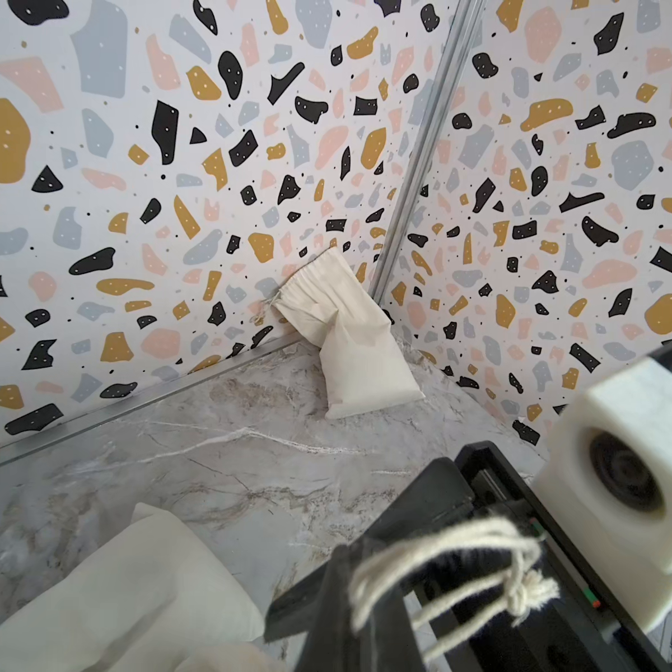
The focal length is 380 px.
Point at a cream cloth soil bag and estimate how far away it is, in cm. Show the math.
Location: (321, 299)
Edges: (308, 264), (377, 409)
Span in pixels = sqrt((377 - 308)**2 + (409 - 264)**2) = 161 px
Physical span ~ 27.6 cm
Depth = focal length * physical span / span in pixels = 380 * 27.6 / 161 = 65.1 cm
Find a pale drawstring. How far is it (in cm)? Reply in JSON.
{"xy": [381, 572], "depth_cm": 7.7}
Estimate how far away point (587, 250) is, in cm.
62.6
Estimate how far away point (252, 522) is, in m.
0.48
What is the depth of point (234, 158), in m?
0.49
